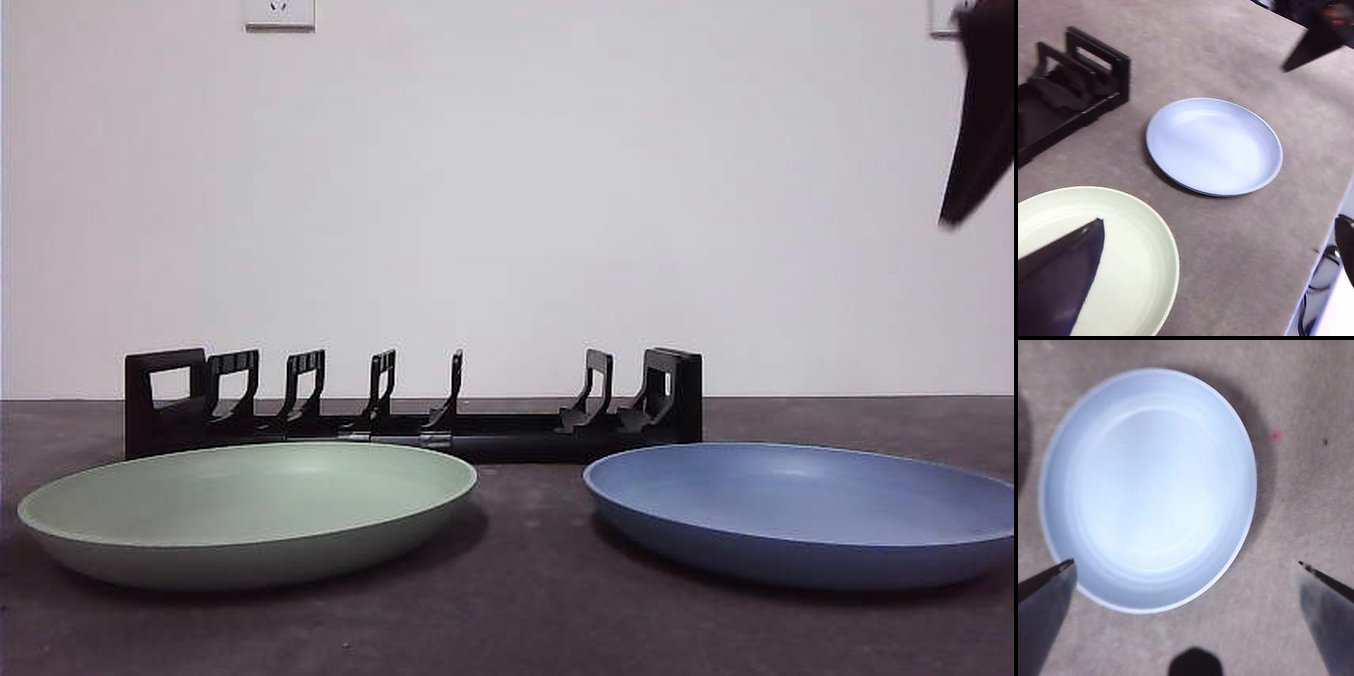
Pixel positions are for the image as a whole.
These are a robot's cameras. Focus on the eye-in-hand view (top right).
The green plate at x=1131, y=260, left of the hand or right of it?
Left

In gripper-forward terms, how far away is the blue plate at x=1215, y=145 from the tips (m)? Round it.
0.38 m

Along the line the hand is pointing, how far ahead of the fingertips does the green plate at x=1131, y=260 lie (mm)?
193 mm

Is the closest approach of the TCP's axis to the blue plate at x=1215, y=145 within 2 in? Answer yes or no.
No

